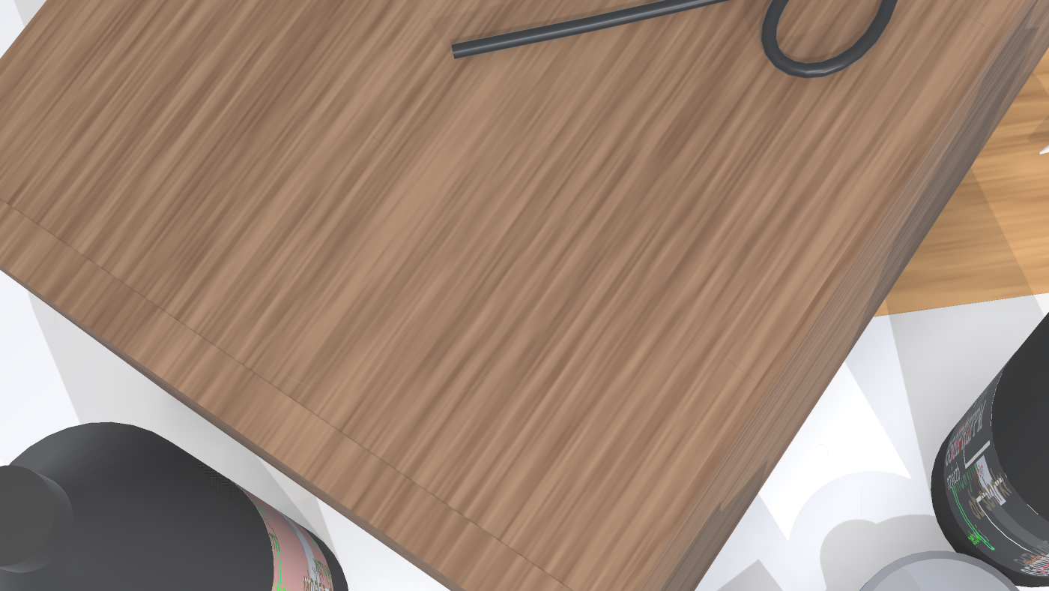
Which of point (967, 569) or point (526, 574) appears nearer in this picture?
point (526, 574)

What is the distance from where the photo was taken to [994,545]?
701 mm

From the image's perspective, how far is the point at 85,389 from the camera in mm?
825

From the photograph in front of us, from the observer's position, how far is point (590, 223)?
0.508 m

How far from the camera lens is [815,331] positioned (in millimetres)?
520

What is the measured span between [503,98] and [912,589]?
1.093 ft

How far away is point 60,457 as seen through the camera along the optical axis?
21.18 inches

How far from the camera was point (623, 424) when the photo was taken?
490 mm

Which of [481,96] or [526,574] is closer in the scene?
[526,574]

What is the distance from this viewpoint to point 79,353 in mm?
830

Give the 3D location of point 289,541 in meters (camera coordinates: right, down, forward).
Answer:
(-0.096, 0.101, 0.677)

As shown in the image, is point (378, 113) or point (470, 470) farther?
point (378, 113)

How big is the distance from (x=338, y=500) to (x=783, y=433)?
25.4 centimetres

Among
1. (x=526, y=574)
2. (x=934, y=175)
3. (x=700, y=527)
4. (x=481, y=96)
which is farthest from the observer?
(x=934, y=175)

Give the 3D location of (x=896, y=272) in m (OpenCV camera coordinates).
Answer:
(0.170, -0.010, 0.757)

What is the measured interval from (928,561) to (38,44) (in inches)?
17.16

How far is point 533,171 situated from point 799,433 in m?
0.319

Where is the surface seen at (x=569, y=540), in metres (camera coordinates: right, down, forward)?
(0.013, 0.071, 0.483)

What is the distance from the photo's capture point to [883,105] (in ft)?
1.675

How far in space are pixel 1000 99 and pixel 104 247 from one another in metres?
0.389

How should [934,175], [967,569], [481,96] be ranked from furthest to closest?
[967,569], [934,175], [481,96]

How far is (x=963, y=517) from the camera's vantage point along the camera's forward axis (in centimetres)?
71.6

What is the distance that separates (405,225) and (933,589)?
34.1 cm
